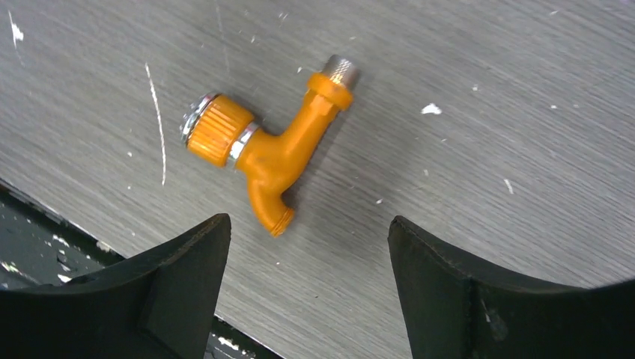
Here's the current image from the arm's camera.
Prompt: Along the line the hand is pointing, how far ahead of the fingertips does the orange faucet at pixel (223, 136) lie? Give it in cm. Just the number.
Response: 4.8

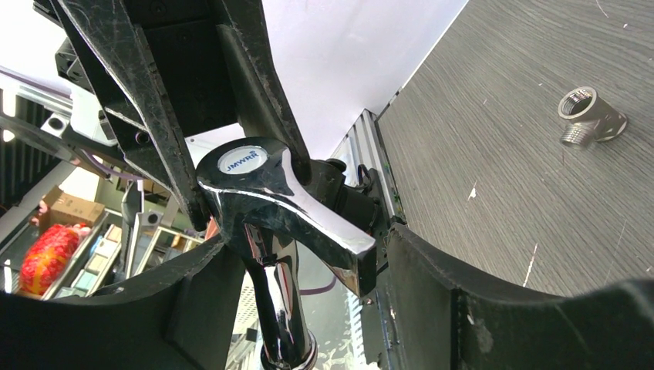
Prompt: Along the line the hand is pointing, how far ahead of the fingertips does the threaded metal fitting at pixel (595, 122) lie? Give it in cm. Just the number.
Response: 10.9

